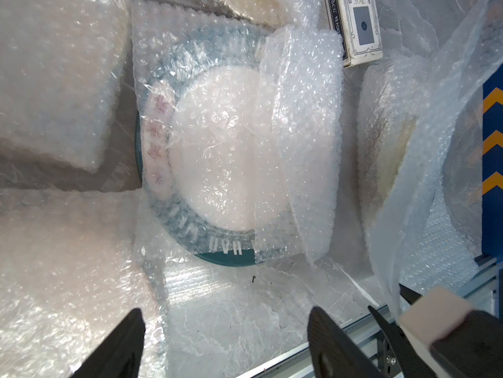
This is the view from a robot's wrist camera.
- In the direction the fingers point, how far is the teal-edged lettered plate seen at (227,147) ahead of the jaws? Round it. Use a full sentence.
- Measured along the approach axis, the fingertips are short of the teal-edged lettered plate seen at (227,147) by 13 cm.
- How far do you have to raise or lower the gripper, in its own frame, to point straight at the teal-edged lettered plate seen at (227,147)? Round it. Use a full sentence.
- The gripper's vertical error to the teal-edged lettered plate seen at (227,147), expressed in its own frame, is 3 cm up.
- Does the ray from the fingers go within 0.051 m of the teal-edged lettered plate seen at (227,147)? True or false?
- True
